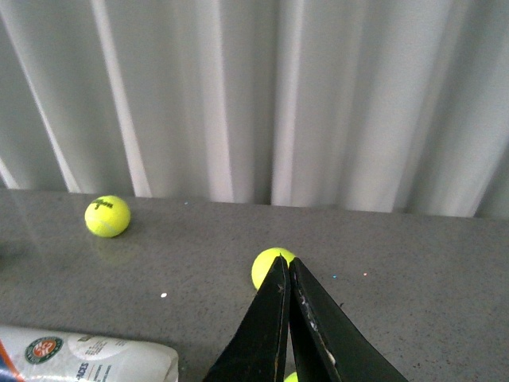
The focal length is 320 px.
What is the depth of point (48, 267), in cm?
48.3
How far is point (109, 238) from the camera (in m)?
0.54
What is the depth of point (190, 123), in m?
0.58
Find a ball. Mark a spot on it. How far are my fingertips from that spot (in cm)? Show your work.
Where the fingertips would meet: pixel (279, 266), depth ≈ 10.0 cm
Ball: pixel (108, 214), depth ≈ 50.7 cm
Forward = object depth - fingertip depth = 50.7 - 10.0 = 40.7 cm
Right of the fingertips ≈ -24.3 cm
Down from the fingertips ≈ 0.9 cm
Distance = sqrt(forward^2 + right^2 + down^2) = sqrt(40.7^2 + (-24.3)^2 + 0.9^2) = 47.4 cm
